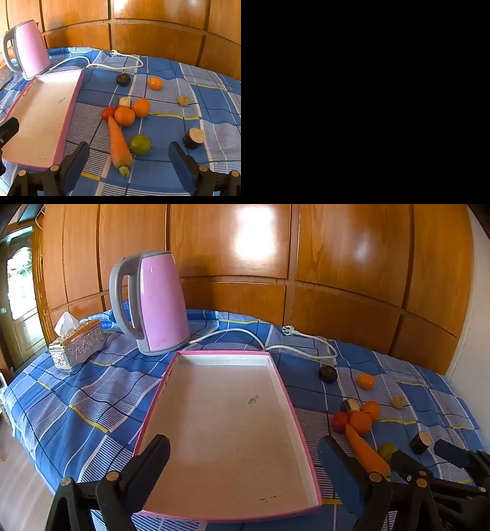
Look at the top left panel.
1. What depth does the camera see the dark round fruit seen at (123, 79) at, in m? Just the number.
0.330
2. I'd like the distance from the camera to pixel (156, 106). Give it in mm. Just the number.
271
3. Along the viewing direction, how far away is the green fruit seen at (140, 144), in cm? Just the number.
17.2
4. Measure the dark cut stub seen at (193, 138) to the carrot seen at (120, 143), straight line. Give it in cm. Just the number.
12.2
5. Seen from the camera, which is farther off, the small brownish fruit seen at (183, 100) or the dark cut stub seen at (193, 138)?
small brownish fruit
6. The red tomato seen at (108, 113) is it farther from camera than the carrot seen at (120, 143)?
yes
